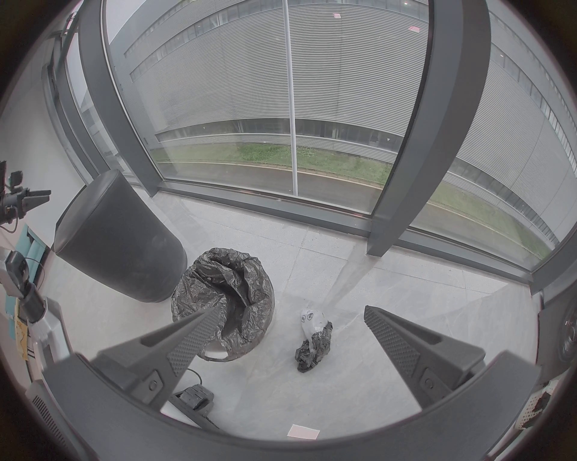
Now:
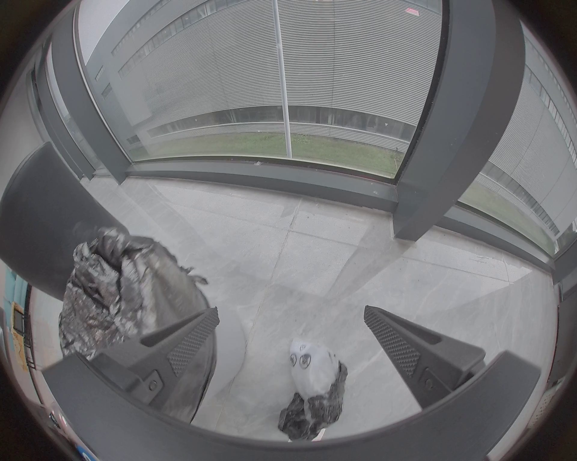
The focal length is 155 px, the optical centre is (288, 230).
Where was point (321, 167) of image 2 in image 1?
[322, 205]
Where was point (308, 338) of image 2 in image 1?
[312, 308]
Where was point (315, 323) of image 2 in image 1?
[315, 302]
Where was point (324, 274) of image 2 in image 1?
[320, 274]
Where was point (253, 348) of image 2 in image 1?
[279, 316]
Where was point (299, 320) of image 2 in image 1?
[306, 299]
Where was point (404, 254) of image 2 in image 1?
[372, 265]
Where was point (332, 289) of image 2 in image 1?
[325, 283]
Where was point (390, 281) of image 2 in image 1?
[361, 280]
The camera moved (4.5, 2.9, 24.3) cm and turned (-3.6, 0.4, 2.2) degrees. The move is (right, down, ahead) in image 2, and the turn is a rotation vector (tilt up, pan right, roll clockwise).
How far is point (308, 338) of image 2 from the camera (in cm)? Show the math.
In image 1: (312, 308)
Lens distortion: too large to triangulate
Estimated depth: about 25.5 cm
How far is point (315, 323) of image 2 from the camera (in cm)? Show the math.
In image 1: (315, 302)
Lens distortion: too large to triangulate
Estimated depth: about 26.8 cm
